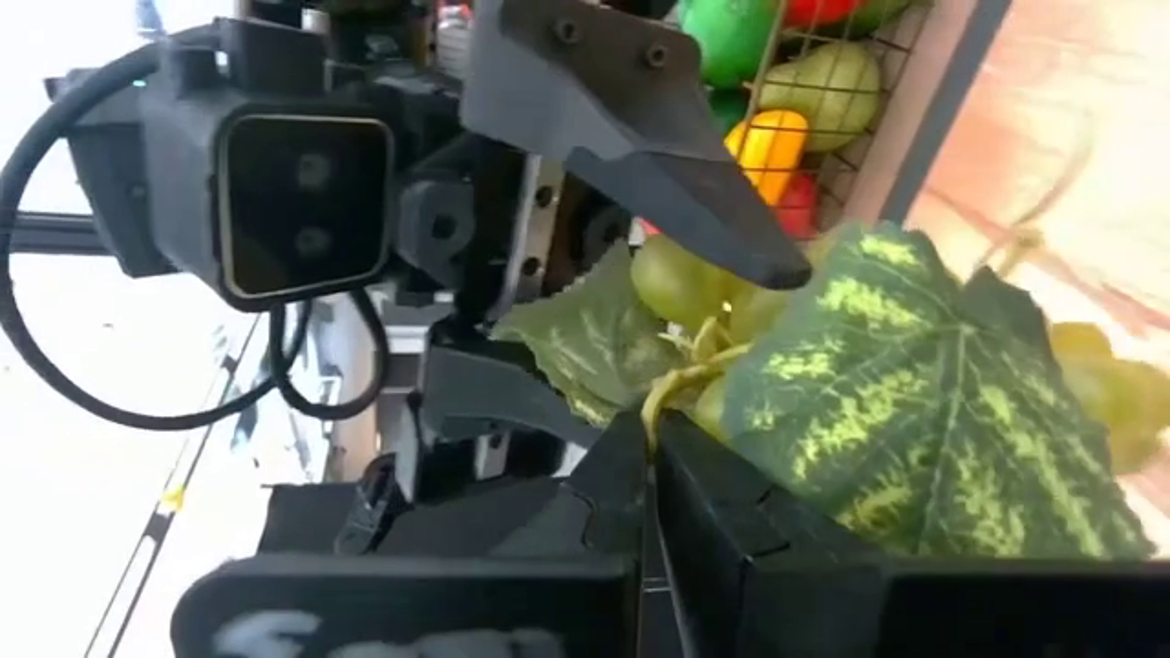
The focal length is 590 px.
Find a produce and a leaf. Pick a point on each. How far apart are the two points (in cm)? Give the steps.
Produce: at (827, 84), depth ≈ 40.0 cm
Leaf: at (904, 412), depth ≈ 7.6 cm
Difference in the image plane ≈ 21.7 cm
Depth difference = 40.0 − 7.6 = 32.4 cm
Straight-line distance = √(difference in the image plane² + depth difference²) = √(21.7² + 32.4²) = 39.0 cm
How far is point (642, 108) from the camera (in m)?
0.126
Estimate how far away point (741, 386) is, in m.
0.088
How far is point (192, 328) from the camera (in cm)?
355.4
